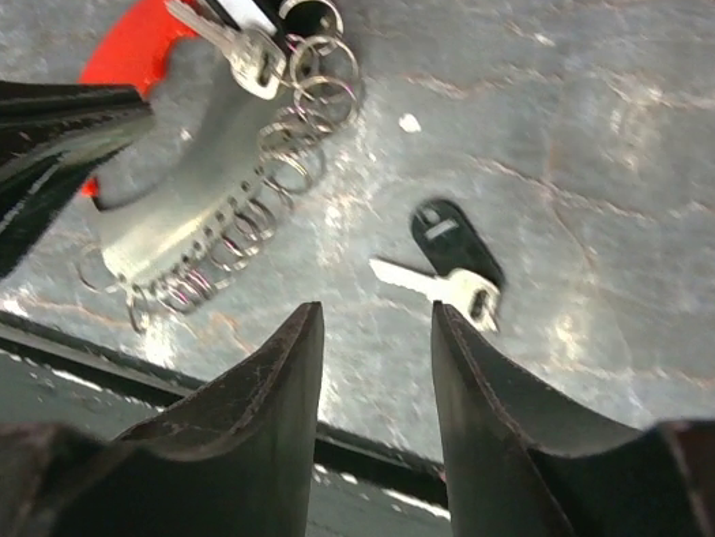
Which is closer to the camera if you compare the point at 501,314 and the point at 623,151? point at 623,151
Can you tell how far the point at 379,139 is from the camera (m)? 0.224
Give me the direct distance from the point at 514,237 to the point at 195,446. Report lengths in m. 0.176
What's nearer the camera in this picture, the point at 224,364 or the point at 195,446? point at 195,446
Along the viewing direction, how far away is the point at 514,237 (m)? 0.222
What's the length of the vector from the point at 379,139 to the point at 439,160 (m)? 0.024
